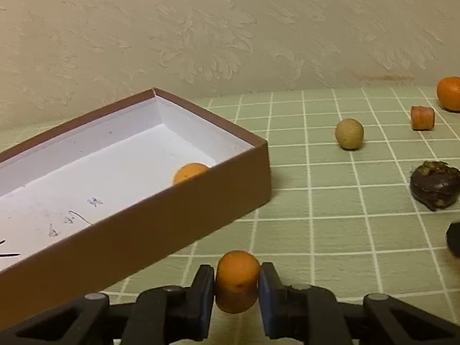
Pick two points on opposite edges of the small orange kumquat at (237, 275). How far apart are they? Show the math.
Real size ≈ 2.7 cm
Edges: (233, 314), (240, 250)
Apparent size = √((240 − 233)² + (314 − 250)²) = 64 px
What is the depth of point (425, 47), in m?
0.38
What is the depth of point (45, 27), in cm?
41.8
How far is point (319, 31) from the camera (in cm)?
38.9
